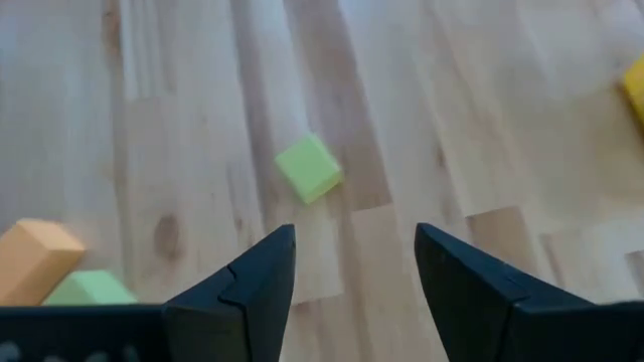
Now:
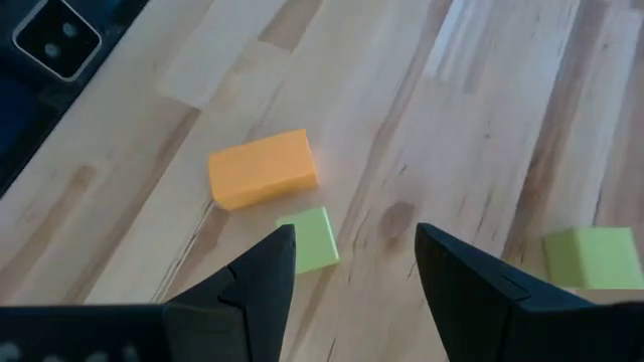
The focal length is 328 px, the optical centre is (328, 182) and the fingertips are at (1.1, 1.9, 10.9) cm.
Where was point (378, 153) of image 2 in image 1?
[124, 194]
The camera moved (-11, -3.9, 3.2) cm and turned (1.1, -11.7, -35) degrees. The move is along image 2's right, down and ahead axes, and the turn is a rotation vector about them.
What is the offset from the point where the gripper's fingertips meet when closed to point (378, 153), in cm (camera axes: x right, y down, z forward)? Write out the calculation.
In image 1: (124, 194)
Lens distortion: small
Without the rotation = (124, 194) rotated by (-1.1, 11.7, 35) degrees = (229, 109)
Disparity in x = 229 − 378 = -149 px
Pixels from centre = 229 − 328 = -99 px
Depth = (focal length × move right − pixels from centre × move ahead) ÷ disparity = (328 × (-11) − (-99) × 3.2) ÷ (-149) = (-3608 − (-316.8)) ÷ (-149) = -3291.2 ÷ (-149) = 22.1 cm
Right of the camera = (x − centre x) × depth ÷ focal length = (378 − 328) × 22.1 ÷ 328 = 3.4 cm
Down from the camera = (y − centre y) × depth ÷ focal length = (153 − 182) × 22.1 ÷ 328 = -2.0 cm
From the fingertips = (right, down, depth) − fingertips = (3.4, -2.0, 22.1) − (1.1, 1.9, 10.9) = (2.3, -3.9, 11.2) cm
If I closed now, would that point be between the fingertips? no
